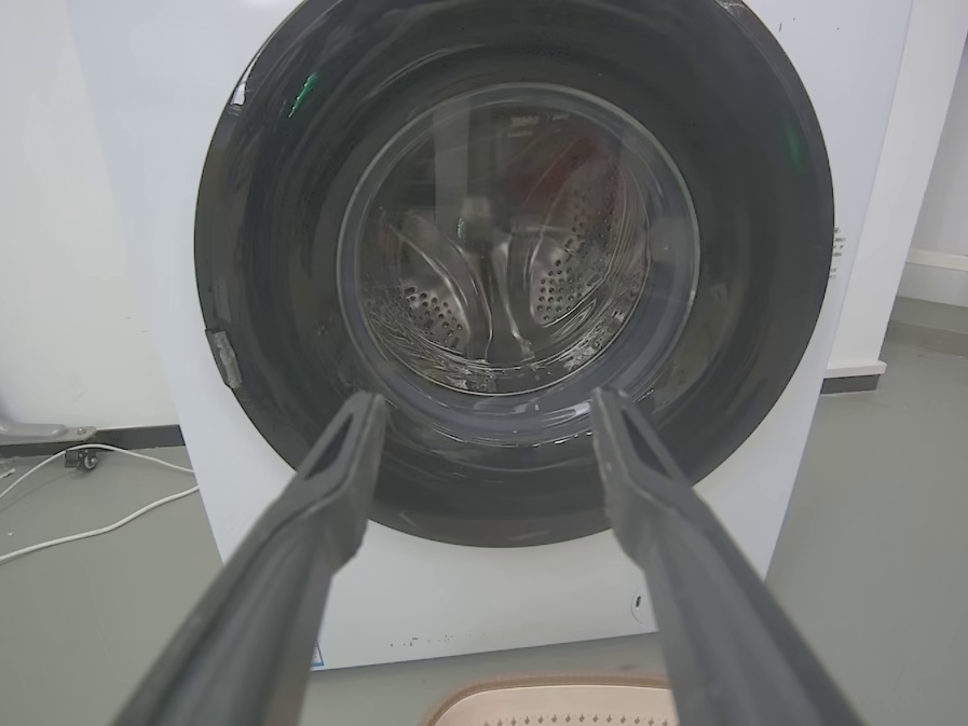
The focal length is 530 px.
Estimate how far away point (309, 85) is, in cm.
34.9
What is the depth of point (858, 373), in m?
1.247
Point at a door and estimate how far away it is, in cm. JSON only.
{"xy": [263, 279], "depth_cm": 40.1}
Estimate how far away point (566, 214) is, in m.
0.474
